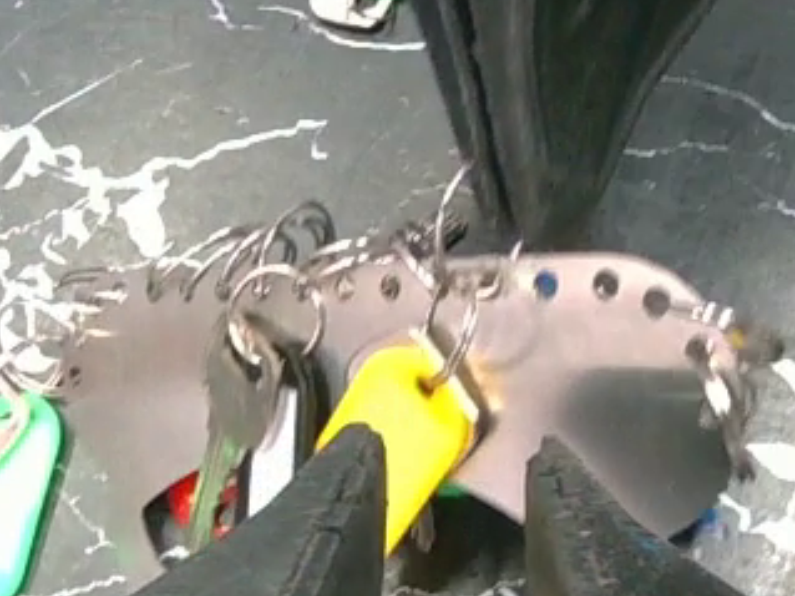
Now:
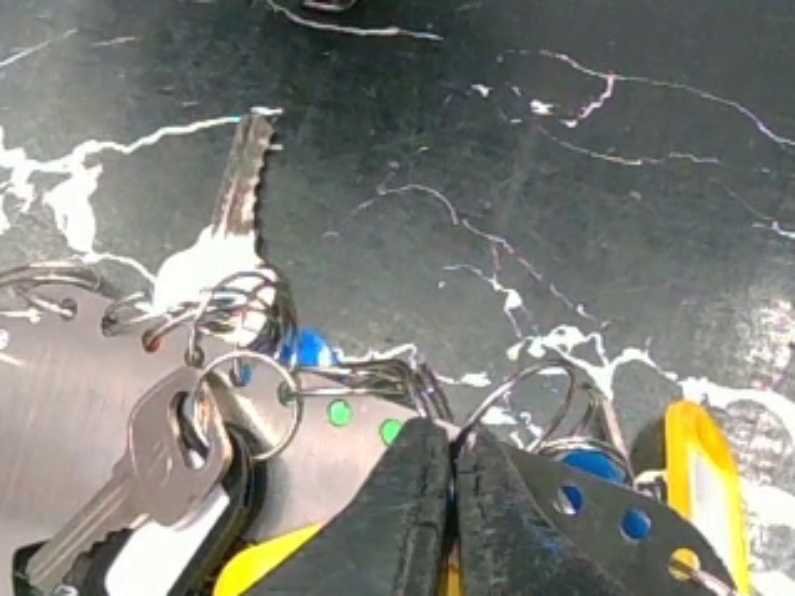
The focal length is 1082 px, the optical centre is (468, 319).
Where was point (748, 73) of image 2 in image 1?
[753, 66]
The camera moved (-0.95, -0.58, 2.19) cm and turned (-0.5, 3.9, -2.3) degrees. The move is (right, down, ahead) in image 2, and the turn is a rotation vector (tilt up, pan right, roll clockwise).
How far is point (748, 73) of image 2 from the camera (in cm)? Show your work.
Match in image 1: (753, 66)
Lens distortion: small
Corrected for the turn = (753, 66) rotated by (0.5, -3.9, 2.3) degrees = (686, 70)
Disparity in x = 686 - 748 = -62 px
Pixels from centre = 686 - 468 = 218 px
Depth = (focal length · move right - pixels from centre · move ahead) / disparity = (1082 · (-0.95) - 218 · 2.19) / (-62) = (-1027.9 - 477.42) / (-62) = -1505.32 / (-62) = 24.3 cm
